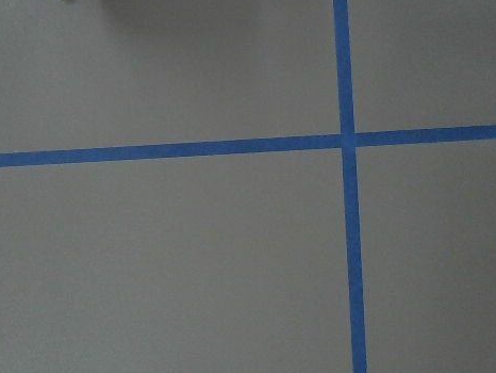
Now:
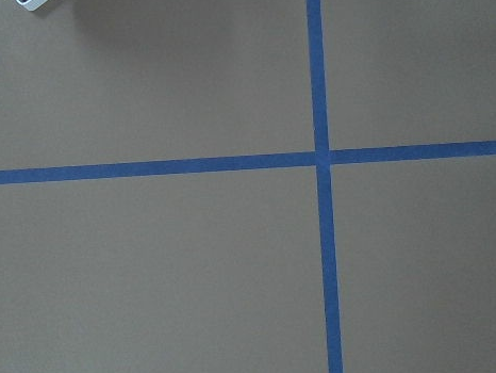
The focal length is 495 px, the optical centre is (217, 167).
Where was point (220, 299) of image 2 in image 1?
[246, 281]
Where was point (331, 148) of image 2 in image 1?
[357, 131]
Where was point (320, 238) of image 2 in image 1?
[346, 220]
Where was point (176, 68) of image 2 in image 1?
[202, 52]
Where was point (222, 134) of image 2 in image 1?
[249, 117]
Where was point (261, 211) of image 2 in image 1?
[286, 193]
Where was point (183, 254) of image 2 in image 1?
[209, 235]
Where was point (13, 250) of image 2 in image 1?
[40, 232]
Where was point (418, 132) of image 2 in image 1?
[443, 115]
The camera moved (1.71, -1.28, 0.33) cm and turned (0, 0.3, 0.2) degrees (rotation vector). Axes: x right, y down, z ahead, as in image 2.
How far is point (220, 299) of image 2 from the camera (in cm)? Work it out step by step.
Same point in image 1: (246, 281)
Lens distortion: small
Without the rotation = (246, 281) rotated by (0, -0.3, -0.2) degrees = (244, 281)
Disparity in x = 244 - 220 = 24 px
Pixels from centre = 244 - 217 = 27 px
Depth = (focal length * move right - pixels from centre * move ahead) / disparity = (495 * 1.71 - 27 * 0.33) / 24 = (846.45 - 8.91) / 24 = 837.54 / 24 = 34.9 cm
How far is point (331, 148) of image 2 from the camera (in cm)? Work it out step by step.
Same point in image 1: (357, 131)
Lens distortion: small
Without the rotation = (357, 131) rotated by (0, -0.3, -0.2) degrees = (354, 131)
Disparity in x = 354 - 331 = 23 px
Pixels from centre = 354 - 217 = 137 px
Depth = (focal length * move right - pixels from centre * move ahead) / disparity = (495 * 1.71 - 137 * 0.33) / 23 = (846.45 - 45.21) / 23 = 801.24 / 23 = 34.8 cm
